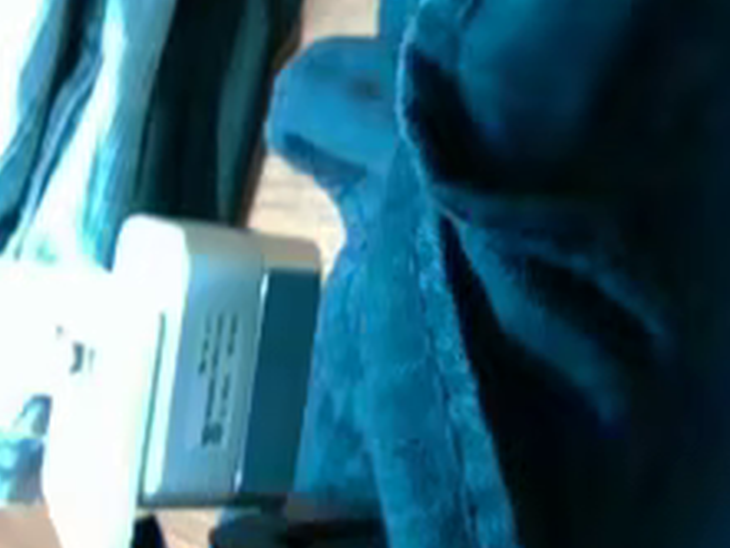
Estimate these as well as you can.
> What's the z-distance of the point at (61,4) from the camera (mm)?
416
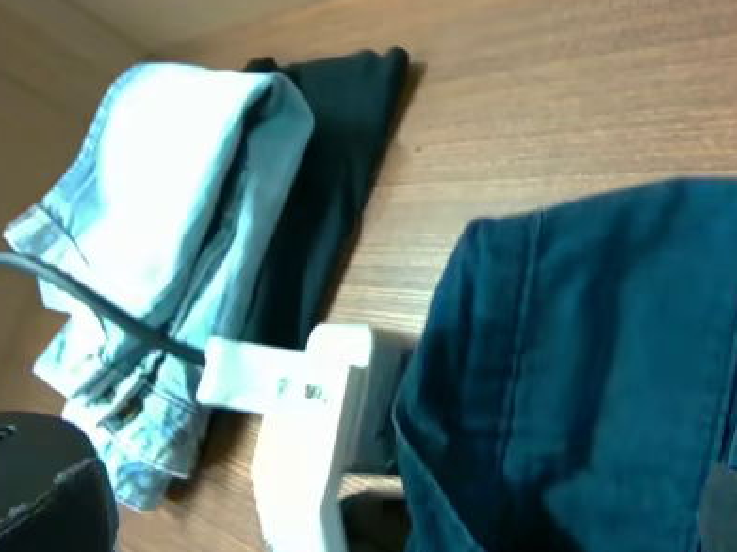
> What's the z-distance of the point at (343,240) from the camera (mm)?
385
